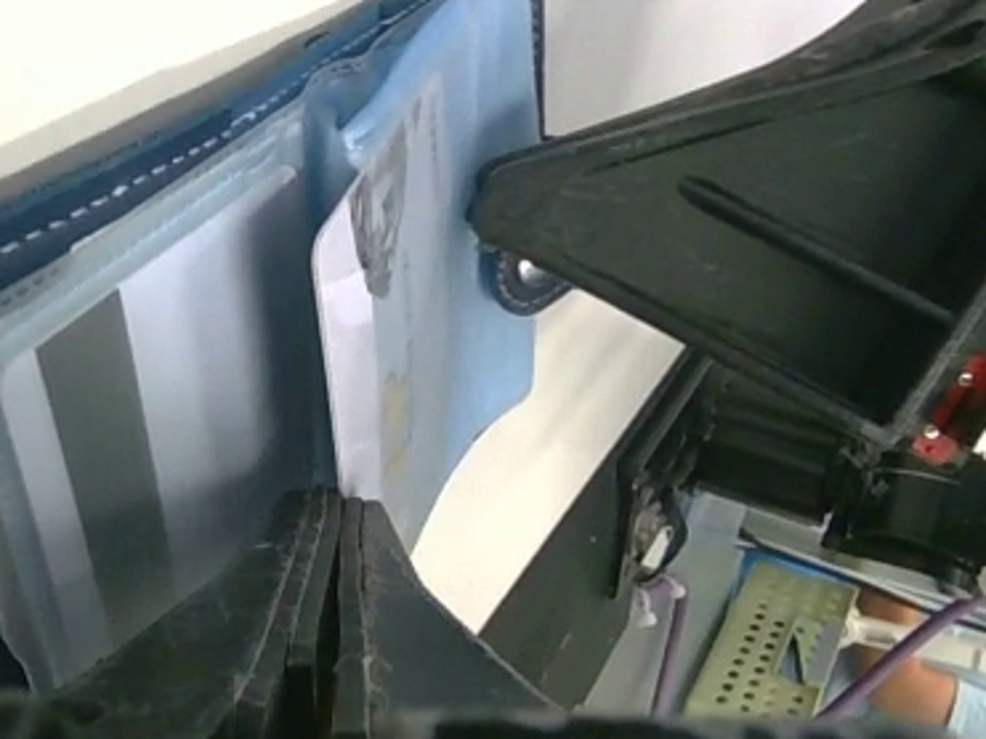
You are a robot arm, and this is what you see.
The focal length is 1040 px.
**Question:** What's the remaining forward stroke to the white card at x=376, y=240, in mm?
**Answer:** 28 mm

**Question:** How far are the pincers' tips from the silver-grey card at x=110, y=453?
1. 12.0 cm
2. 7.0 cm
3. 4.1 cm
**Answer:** 3. 4.1 cm

